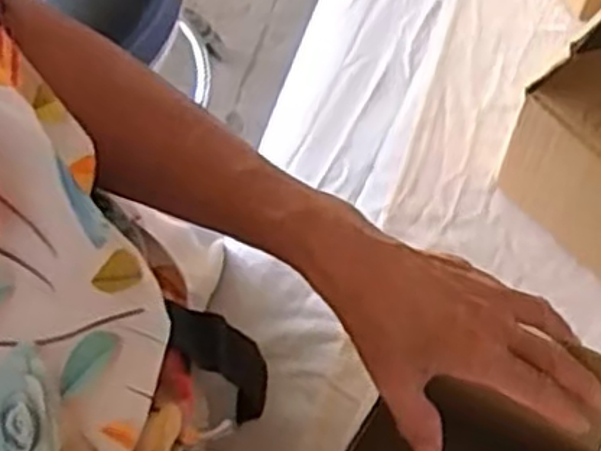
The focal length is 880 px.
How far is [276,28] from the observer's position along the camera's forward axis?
150.7 centimetres

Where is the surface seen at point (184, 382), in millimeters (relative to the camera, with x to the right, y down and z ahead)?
(-52, 72, 412)

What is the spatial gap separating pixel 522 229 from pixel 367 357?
0.312 m

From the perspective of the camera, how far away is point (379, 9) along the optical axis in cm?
76.3

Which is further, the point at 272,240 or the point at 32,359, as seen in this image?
the point at 272,240

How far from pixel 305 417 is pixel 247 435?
44 millimetres

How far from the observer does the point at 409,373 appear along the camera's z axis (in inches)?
16.06

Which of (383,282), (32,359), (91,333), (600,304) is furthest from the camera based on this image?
(600,304)

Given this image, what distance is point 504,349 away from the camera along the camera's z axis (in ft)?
1.349

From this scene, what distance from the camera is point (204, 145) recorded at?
402 mm

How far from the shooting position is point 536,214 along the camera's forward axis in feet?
2.178

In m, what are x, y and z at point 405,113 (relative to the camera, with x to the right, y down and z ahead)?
(0.085, -0.091, 0.714)

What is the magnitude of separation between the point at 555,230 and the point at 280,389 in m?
0.240

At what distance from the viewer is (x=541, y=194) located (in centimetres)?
62.9

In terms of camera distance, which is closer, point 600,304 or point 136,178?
point 136,178

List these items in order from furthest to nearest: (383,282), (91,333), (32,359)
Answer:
(383,282) → (91,333) → (32,359)

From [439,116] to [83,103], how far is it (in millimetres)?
392

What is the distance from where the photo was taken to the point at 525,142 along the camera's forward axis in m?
0.588

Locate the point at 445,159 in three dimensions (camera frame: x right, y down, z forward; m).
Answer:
(0.119, -0.054, 0.716)

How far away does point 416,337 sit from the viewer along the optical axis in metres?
0.401

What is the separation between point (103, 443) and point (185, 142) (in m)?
0.142

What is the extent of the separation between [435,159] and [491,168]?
1.83 inches

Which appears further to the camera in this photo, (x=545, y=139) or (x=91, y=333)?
(x=545, y=139)
